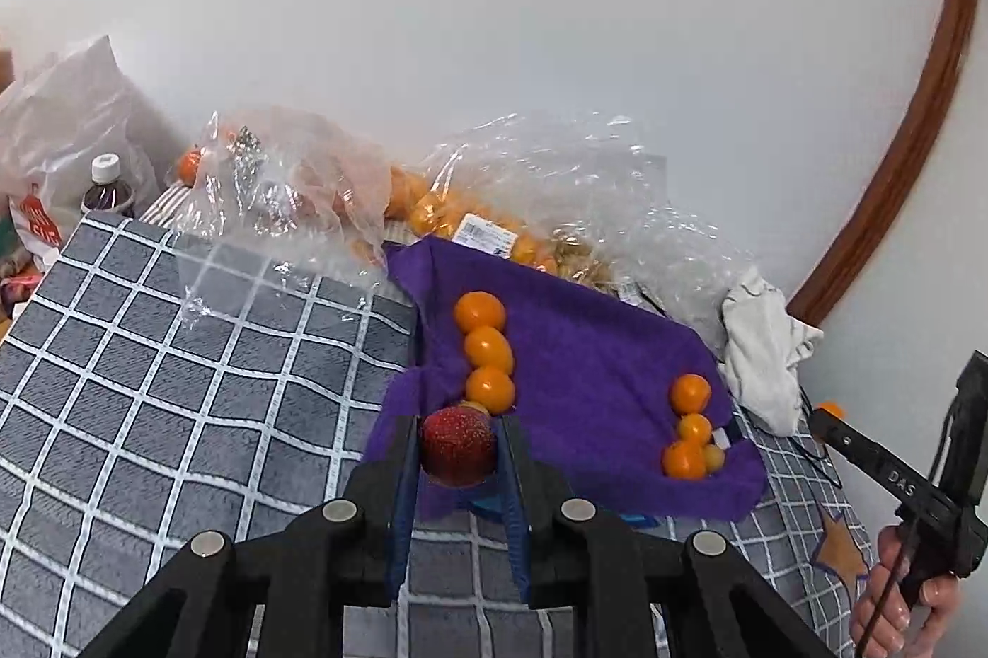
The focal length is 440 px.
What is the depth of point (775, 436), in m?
0.43
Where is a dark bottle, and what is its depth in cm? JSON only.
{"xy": [110, 194], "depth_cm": 29.9}
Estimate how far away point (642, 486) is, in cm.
26.0
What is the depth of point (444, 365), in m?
0.30
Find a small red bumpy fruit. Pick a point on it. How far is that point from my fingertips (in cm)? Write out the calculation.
Where the fingertips would meet: pixel (454, 429), depth: about 13.1 cm
Small red bumpy fruit: pixel (456, 443), depth: about 10.7 cm
Ahead = object depth - fingertip depth = 10.7 - 13.1 = -2.4 cm
Right of the fingertips: about 0.1 cm
Down from the fingertips: about -0.2 cm
Distance = sqrt(ahead^2 + right^2 + down^2) = sqrt((-2.4)^2 + 0.1^2 + (-0.2)^2) = 2.4 cm
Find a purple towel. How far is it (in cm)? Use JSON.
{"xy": [598, 364], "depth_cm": 39.0}
